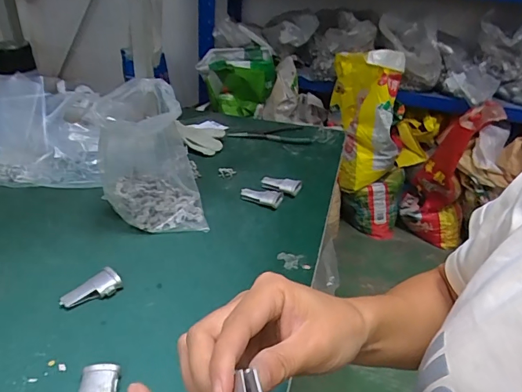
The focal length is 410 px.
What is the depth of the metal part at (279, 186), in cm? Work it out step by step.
Edge pixels: (260, 181), (301, 187)
Physical span ≈ 7.1 cm
Span in the image = √((301 - 260)² + (187 - 181)²) = 41 px
Depth = focal length × physical span / span in the image = 410 × 7.1 / 41 = 71.0 cm
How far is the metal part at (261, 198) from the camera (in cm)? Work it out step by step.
Edge pixels: (240, 193), (282, 200)
Physical span ≈ 7.0 cm
Span in the image = √((282 - 240)² + (200 - 193)²) = 43 px
Depth = focal length × physical span / span in the image = 410 × 7.0 / 43 = 66.7 cm
